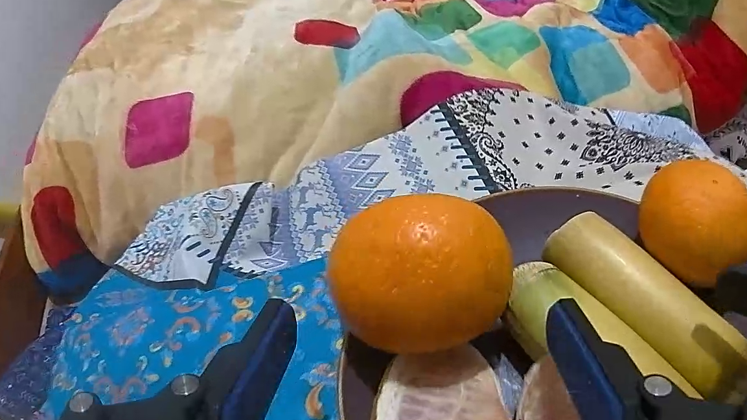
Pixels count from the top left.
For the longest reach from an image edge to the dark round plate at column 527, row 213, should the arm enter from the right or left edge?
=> left
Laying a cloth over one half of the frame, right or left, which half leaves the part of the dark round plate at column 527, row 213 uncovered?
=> left
